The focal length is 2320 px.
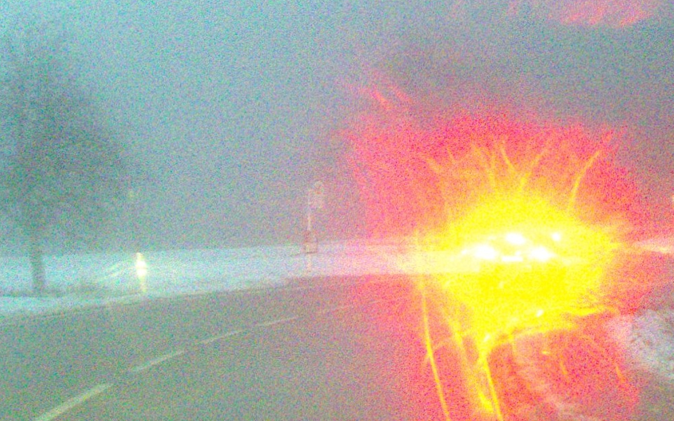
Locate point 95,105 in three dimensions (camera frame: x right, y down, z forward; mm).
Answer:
(-6144, -2645, 58953)

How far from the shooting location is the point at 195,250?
158 feet

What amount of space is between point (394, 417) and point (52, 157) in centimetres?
4041

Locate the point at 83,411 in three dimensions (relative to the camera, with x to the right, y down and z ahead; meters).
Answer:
(-1.96, 1.55, 17.83)

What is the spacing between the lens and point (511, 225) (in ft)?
181

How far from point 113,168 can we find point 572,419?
4180 cm

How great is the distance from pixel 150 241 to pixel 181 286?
113 cm

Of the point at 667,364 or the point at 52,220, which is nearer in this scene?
the point at 667,364

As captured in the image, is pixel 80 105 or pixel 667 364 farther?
pixel 80 105

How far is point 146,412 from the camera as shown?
17651 mm

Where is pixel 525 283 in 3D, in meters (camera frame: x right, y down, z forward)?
(4.43, 1.71, 54.82)

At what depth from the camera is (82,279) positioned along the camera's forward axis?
60.1 m

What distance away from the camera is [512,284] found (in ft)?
180

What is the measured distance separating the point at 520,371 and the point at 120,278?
24055mm

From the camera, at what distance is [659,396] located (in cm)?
2051

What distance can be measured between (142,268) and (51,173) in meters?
10.8

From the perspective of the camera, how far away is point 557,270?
54.7 meters

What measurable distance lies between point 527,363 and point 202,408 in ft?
26.8

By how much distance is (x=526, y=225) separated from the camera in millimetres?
55005

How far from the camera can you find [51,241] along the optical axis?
5972cm
